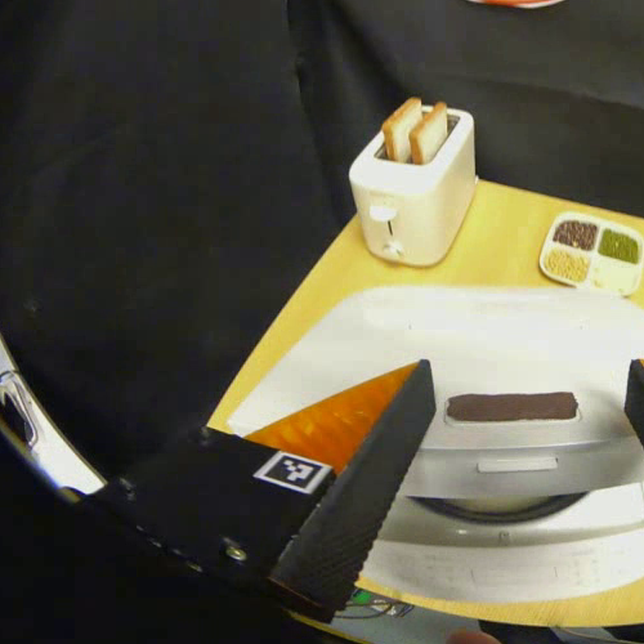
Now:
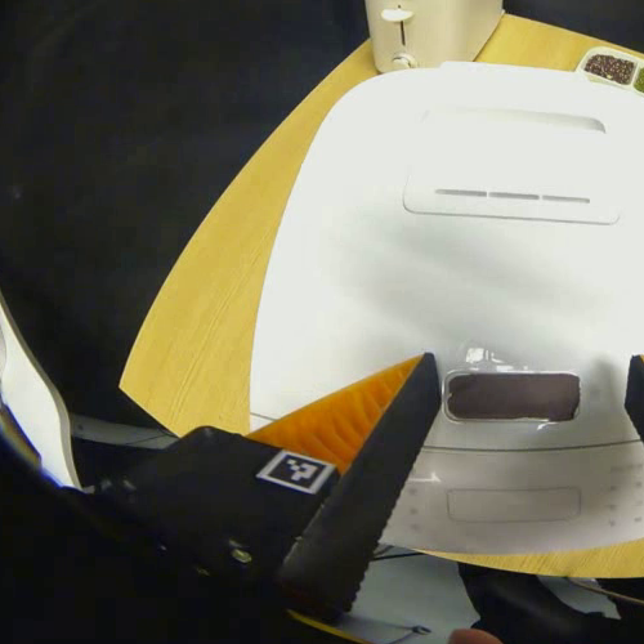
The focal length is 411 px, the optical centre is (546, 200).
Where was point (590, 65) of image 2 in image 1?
[558, 233]
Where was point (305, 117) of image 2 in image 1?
[314, 293]
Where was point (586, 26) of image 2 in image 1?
[553, 187]
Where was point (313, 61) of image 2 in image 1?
[308, 215]
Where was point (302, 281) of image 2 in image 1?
hidden
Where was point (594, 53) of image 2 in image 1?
[561, 220]
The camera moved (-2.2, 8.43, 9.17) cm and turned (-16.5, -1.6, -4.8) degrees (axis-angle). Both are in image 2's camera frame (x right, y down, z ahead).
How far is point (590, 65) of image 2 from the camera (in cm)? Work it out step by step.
Same point in image 1: (558, 233)
Lens distortion: too large to triangulate
Depth: about 53.9 cm
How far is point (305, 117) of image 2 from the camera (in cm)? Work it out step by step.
Same point in image 1: (314, 293)
Lens distortion: too large to triangulate
Depth: about 41.6 cm
